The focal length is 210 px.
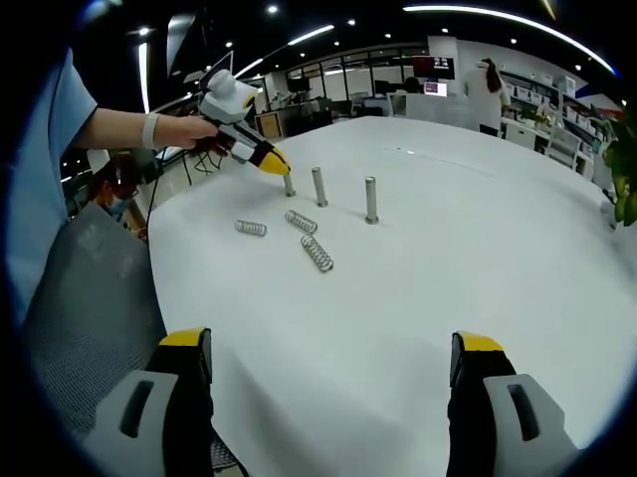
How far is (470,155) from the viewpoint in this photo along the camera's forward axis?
1.419 feet

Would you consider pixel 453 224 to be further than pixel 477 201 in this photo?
No

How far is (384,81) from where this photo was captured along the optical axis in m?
3.986

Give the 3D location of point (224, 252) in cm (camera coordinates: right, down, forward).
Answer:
(-13.6, 1.4, 25.7)

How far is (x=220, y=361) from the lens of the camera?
14.2 cm

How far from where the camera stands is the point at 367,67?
4132 mm

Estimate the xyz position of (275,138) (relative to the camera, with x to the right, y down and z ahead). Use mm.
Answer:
(-1246, -2507, 4538)

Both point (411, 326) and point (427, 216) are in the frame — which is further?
point (427, 216)

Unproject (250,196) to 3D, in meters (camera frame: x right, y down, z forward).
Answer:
(-0.147, -0.089, 0.380)

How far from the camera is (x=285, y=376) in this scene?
5.17 inches

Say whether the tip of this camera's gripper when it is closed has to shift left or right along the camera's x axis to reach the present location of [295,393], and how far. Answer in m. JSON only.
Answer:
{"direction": "left", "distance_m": 0.027}

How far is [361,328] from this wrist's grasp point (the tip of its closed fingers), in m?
0.038

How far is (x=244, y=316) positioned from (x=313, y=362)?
0.080 m

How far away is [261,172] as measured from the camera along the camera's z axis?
48.6 centimetres

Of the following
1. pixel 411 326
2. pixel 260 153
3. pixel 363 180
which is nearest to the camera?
pixel 411 326

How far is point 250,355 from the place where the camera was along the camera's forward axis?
14.6 centimetres

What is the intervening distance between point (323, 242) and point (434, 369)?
0.174 metres

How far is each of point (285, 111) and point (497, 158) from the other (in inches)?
198.52

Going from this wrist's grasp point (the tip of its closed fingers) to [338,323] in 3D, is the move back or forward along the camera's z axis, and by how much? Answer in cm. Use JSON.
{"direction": "forward", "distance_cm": 3.6}

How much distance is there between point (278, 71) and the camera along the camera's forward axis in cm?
451.9

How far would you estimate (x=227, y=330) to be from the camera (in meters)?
0.166

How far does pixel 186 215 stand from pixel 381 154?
46.9 centimetres

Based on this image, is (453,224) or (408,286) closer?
(408,286)

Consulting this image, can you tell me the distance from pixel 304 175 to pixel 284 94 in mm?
5533

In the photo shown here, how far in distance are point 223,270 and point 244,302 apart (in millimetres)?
64

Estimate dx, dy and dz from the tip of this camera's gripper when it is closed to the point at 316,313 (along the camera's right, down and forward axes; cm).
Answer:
(-1.3, -0.1, 4.7)

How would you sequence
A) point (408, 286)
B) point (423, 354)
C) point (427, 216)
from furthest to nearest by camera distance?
point (427, 216)
point (408, 286)
point (423, 354)
